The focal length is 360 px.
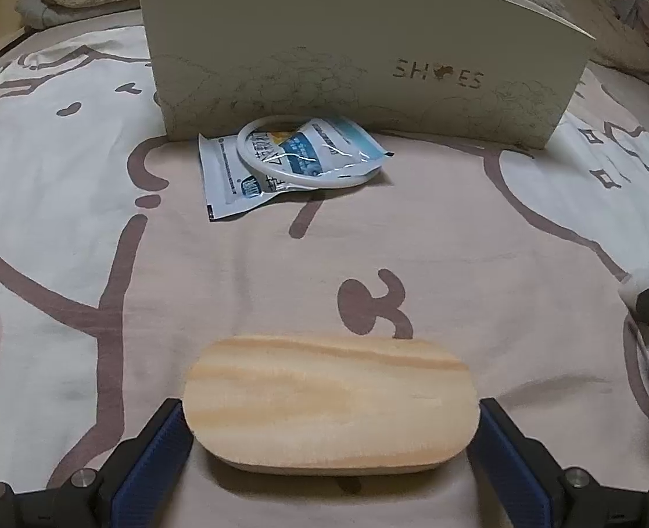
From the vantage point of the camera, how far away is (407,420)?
0.090m

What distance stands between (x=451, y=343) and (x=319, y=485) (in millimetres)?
73

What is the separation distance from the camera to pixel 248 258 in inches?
5.88

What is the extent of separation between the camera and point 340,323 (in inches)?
5.26

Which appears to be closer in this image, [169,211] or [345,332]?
[345,332]

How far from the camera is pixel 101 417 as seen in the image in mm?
99

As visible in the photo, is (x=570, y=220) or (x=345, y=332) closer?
(x=345, y=332)

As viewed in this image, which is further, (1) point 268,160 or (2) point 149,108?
(2) point 149,108

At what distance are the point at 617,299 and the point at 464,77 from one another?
16.9cm

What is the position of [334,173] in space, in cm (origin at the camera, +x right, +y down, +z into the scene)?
(0.5, -4.7, 18.0)

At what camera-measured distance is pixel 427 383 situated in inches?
3.84

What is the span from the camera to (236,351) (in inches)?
3.97

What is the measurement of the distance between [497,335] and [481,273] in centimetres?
3.3

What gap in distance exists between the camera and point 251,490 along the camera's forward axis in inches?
3.57

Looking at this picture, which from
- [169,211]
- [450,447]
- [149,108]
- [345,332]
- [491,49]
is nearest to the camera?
[450,447]

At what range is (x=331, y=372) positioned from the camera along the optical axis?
98 mm

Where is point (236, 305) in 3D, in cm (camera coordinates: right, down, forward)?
(-3.4, 1.6, 13.4)

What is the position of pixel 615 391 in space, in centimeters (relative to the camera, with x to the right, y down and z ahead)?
(13.6, 5.4, 11.7)

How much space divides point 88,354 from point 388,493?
0.393ft

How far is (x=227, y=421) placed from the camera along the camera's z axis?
0.088 metres

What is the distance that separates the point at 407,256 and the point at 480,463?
9.4 cm

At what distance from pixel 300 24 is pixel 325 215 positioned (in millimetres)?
114

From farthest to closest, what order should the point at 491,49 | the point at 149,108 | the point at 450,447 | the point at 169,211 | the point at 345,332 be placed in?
the point at 149,108
the point at 491,49
the point at 169,211
the point at 345,332
the point at 450,447
